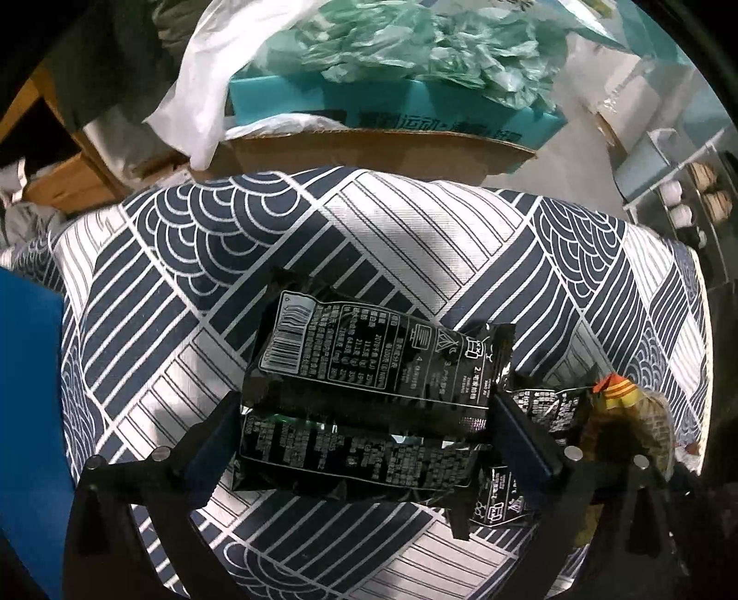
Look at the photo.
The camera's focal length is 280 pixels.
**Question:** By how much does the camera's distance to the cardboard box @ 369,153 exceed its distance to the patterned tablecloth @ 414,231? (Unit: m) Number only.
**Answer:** 0.127

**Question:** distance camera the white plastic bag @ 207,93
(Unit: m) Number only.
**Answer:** 0.156

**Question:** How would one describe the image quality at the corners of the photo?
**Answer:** Dark, with heavy vignetting.

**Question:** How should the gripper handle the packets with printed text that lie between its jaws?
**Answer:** Grip gently to avoid crushing them.

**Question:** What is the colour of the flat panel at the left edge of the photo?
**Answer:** The panel is blue.

